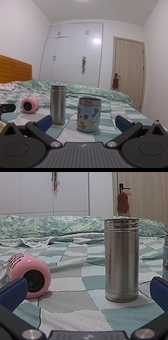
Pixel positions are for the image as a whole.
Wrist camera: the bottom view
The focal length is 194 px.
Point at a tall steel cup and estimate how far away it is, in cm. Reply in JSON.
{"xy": [121, 260], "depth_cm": 32.3}
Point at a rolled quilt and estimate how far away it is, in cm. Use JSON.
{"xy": [43, 226], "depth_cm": 120.8}
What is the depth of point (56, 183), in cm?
231.3
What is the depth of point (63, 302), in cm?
32.6
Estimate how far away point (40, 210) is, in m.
2.311
